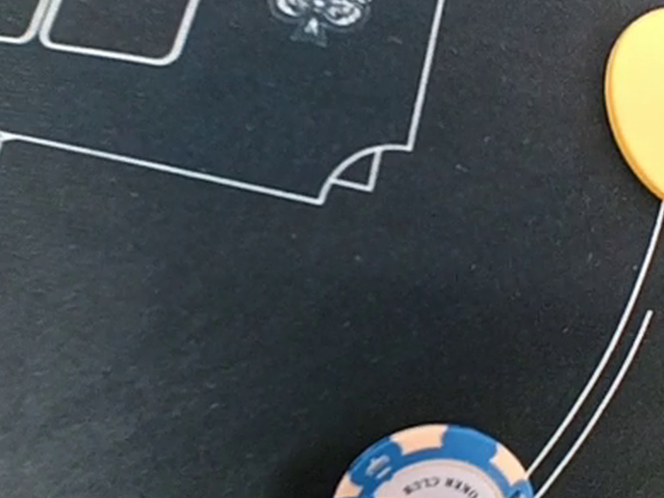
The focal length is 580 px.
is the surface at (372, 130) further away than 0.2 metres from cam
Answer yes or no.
No
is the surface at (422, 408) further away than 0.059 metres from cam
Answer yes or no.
Yes
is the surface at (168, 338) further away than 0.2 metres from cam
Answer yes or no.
No
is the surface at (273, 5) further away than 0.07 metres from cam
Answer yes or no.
Yes
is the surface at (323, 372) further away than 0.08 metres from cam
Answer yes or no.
Yes
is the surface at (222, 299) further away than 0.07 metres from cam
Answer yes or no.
Yes
